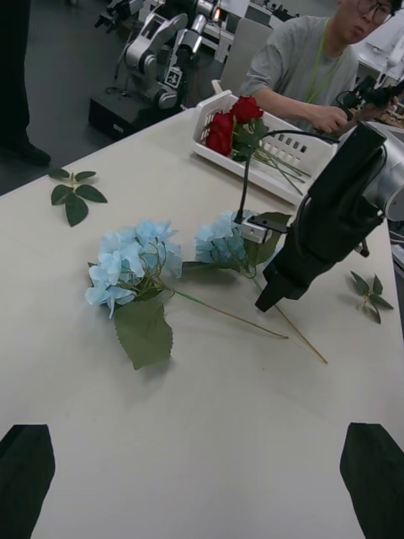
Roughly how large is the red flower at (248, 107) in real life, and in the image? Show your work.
True size ≈ 6.2 cm
Opposite edges: (236, 116), (256, 103)
Size in pixels = √((256 − 236)² + (116 − 103)²) = 24 px
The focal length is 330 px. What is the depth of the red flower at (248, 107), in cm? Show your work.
Depth = focal length × true size ÷ size in pixels = 330 × 6.2 ÷ 24 = 85.2 cm
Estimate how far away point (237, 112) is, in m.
0.878
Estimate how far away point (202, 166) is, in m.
0.829
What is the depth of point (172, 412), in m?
0.376
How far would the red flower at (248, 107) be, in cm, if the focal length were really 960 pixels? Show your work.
Depth = focal length × true size ÷ size in pixels = 960 × 6.2 ÷ 24 = 248.0 cm
